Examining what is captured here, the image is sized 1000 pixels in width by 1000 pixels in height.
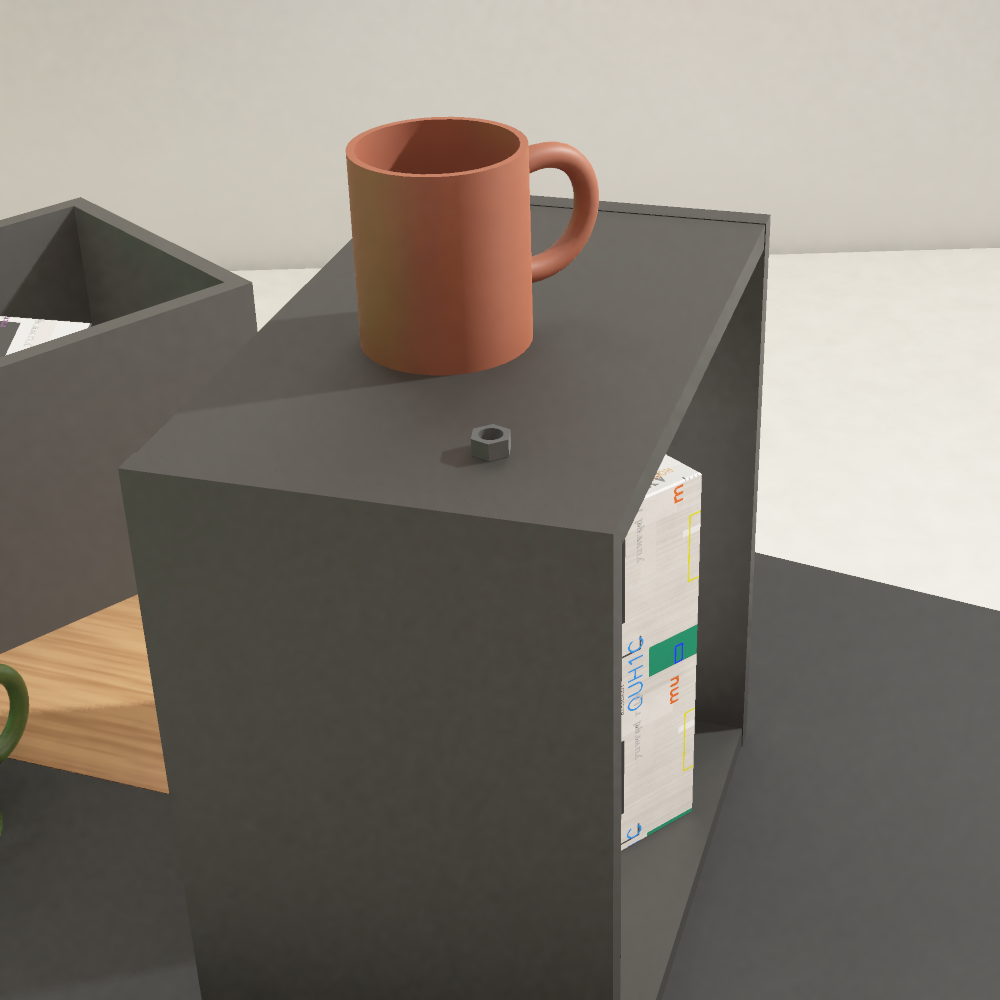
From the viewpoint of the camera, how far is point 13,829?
88.7cm

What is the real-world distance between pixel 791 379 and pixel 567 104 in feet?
2.65

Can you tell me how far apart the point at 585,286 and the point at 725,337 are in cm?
10.9

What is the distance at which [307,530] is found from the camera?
0.60 m

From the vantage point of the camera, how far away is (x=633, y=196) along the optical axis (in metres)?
3.83

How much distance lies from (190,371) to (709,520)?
33.8 cm

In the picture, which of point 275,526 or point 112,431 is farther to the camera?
point 112,431

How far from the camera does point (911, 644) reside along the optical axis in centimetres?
100.0

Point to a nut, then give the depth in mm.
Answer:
[490,442], 602 mm

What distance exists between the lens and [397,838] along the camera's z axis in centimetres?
65.3

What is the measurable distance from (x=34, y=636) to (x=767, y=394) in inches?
95.58

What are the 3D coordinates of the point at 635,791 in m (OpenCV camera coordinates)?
(0.063, 0.135, 0.830)

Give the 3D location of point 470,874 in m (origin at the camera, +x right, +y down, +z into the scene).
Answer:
(-0.011, 0.136, 0.651)

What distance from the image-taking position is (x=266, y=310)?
146.57 inches

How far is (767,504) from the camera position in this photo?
2970 millimetres

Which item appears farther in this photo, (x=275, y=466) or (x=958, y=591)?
(x=958, y=591)

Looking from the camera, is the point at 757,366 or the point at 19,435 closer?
the point at 757,366

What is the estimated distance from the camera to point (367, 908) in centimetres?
67.6
